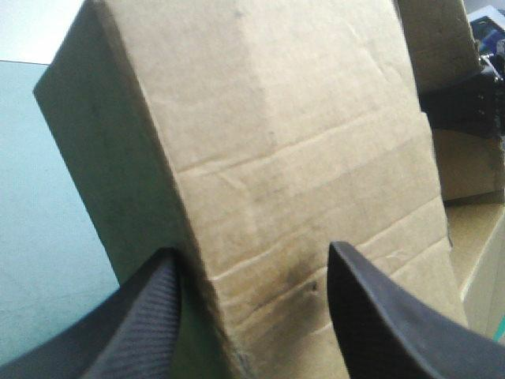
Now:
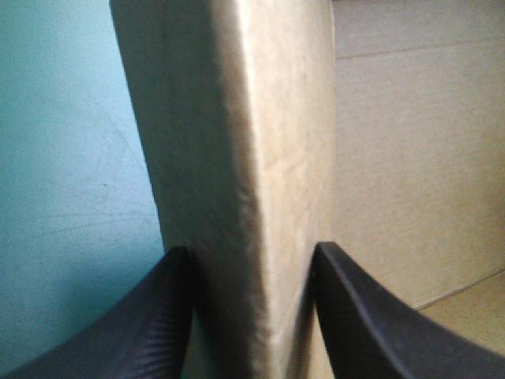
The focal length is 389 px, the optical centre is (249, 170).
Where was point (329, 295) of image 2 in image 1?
on the gripper
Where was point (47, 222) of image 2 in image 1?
out of view
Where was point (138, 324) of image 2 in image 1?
on the gripper
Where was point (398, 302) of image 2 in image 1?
on the gripper
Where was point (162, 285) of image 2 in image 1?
on the gripper
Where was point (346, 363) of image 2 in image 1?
on the gripper
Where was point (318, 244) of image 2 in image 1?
on the gripper
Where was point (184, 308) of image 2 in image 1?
on the gripper
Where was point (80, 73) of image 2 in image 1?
out of view
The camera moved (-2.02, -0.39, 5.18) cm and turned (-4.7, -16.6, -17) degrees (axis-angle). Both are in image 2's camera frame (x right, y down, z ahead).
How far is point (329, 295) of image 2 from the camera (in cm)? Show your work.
In image 1: it moves with the camera, so can't triangulate
Depth by eye: about 10.1 cm
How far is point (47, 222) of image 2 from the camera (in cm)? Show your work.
In image 1: out of view, so can't triangulate
Depth by eye: about 28.5 cm
